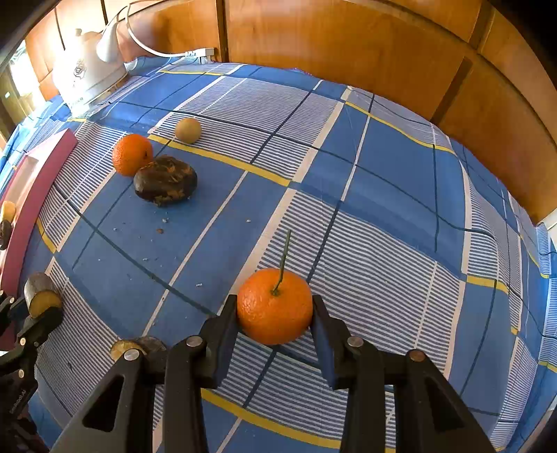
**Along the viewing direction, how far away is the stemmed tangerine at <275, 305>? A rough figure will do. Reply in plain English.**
Somewhere near 4 in.

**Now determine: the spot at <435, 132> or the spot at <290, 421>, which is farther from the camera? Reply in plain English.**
The spot at <435, 132>, by depth.

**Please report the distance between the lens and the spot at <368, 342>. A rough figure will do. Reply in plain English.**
I'd estimate 3 in.

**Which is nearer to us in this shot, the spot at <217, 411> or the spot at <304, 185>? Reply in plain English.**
Looks like the spot at <217, 411>.

